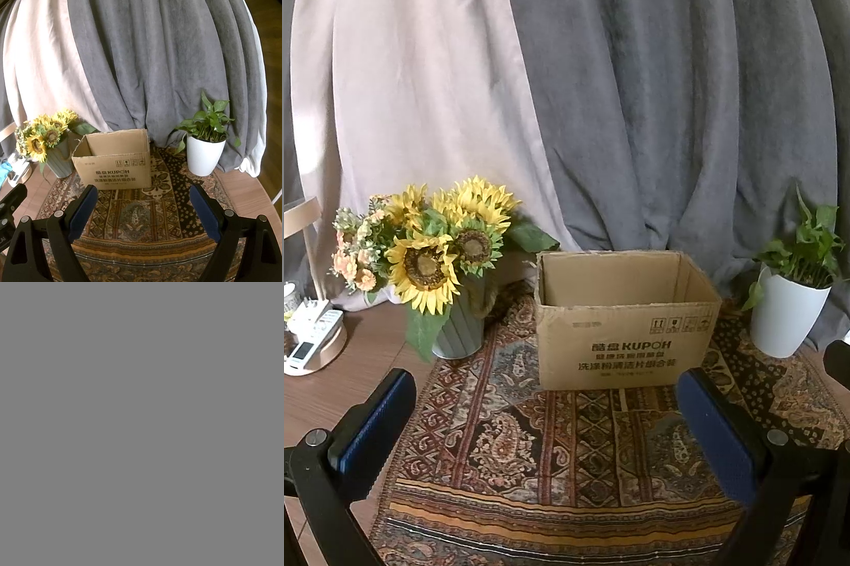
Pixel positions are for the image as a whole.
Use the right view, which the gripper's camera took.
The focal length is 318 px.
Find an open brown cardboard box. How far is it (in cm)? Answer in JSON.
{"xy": [622, 328], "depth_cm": 36.9}
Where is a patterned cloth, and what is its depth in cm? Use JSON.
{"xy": [580, 451], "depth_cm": 34.8}
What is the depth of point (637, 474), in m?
0.31
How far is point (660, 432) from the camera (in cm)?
35.9
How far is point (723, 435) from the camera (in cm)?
7.1
